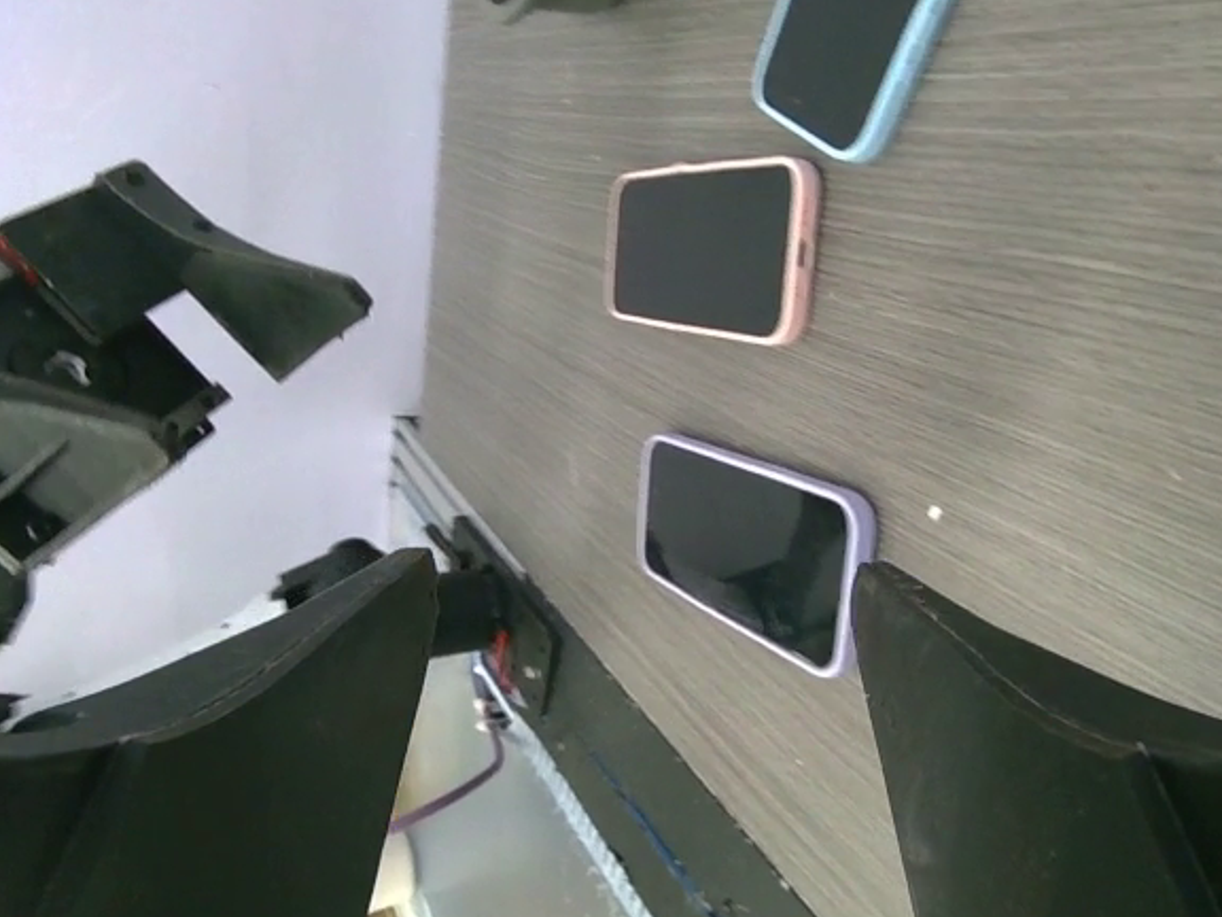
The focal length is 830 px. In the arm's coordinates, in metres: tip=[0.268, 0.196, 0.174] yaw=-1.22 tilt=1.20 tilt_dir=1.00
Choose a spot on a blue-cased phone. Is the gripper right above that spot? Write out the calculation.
Blue-cased phone: pixel (856, 39)
Going straight down, the gripper lands at: (1120, 528)
Offset right in the picture ≈ -0.088 m
Offset up in the picture ≈ 0.169 m
Picture right, in the arm's axes = (cos(yaw), sin(yaw)) = (cos(-1.22), sin(-1.22)) = (0.344, -0.939)
Picture up, in the arm's axes = (-sin(yaw), cos(yaw)) = (0.939, 0.344)
Move = offset right × picture right + offset up × picture up = -0.088 × (0.344, -0.939) + 0.169 × (0.939, 0.344) = (0.128, 0.141) m
Goal = tip + move = (0.268, 0.196) + (0.128, 0.141) = (0.396, 0.337) m
Distance to move = √(0.128² + 0.141²) = 0.190 m
Lined up (within 0.02 m)? 0.190 ≥ 0.02, so no
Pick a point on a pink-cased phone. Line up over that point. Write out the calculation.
Pink-cased phone: pixel (713, 251)
Going straight down, the gripper lands at: (1120, 528)
Offset right in the picture ≈ -0.175 m
Offset up in the picture ≈ 0.110 m
Picture right, in the arm's axes = (cos(yaw), sin(yaw)) = (cos(-1.22), sin(-1.22)) = (0.344, -0.939)
Picture up, in the arm's axes = (-sin(yaw), cos(yaw)) = (0.939, 0.344)
Move = offset right × picture right + offset up × picture up = -0.175 × (0.344, -0.939) + 0.110 × (0.939, 0.344) = (0.043, 0.202) m
Goal = tip + move = (0.268, 0.196) + (0.043, 0.202) = (0.311, 0.398) m
Distance to move = √(0.043² + 0.202²) = 0.207 m
Lined up before moving (within 0.02 m)? 0.207 ≥ 0.02, so no
